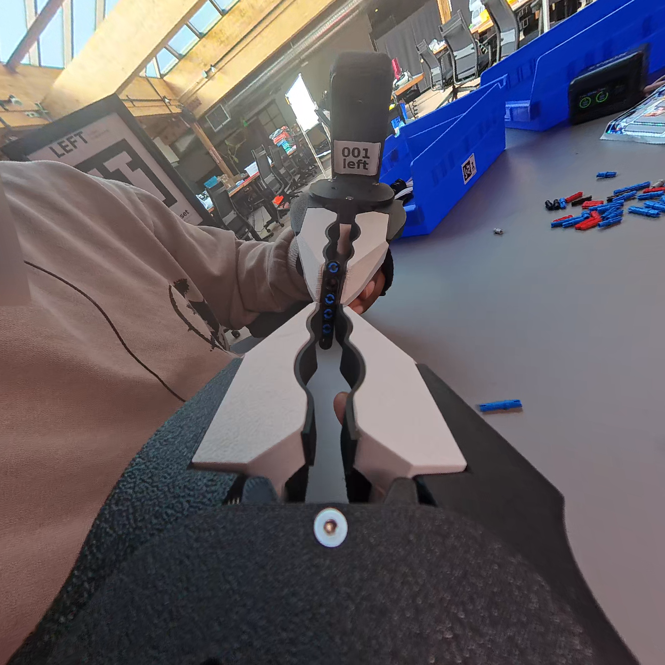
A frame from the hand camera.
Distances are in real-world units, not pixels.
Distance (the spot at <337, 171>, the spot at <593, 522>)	290 mm
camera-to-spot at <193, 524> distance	50 mm
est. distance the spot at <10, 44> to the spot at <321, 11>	4661 mm
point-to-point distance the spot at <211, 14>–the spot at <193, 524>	7666 mm
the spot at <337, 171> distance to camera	254 mm
